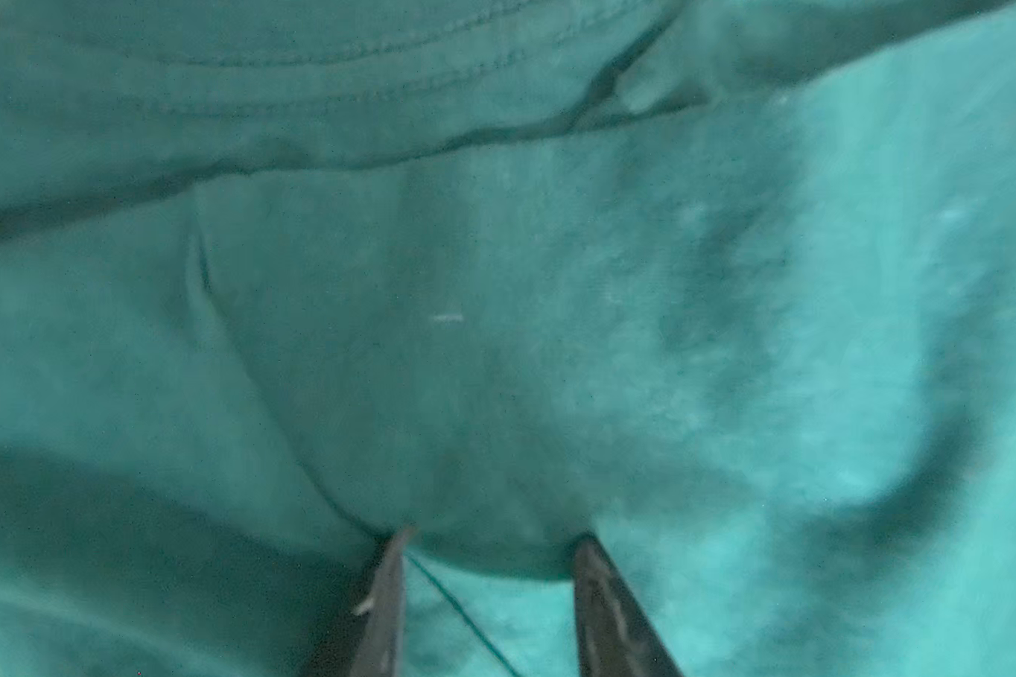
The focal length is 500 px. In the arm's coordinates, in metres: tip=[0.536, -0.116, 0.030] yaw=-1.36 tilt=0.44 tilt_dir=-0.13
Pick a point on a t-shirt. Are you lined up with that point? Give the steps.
T-shirt: pixel (497, 304)
Where the gripper would land: (485, 555)
Offset right in the image: about 0.003 m
Offset up in the image: about 0.045 m
Image right, in the arm's axes = (cos(yaw), sin(yaw)) = (cos(-1.36), sin(-1.36)) = (0.209, -0.978)
Image up, in the arm's axes = (-sin(yaw), cos(yaw)) = (0.978, 0.209)
Move = offset right * image right + offset up * image up = 0.003 * (0.209, -0.978) + 0.045 * (0.978, 0.209) = (0.045, 0.006) m
Goal = tip + move = (0.536, -0.116) + (0.045, 0.006) = (0.581, -0.110) m
Length of the move = sqrt(0.045^2 + 0.006^2) = 0.045 m
Lined up (within 0.02 m)? 0.045 >= 0.02, so no
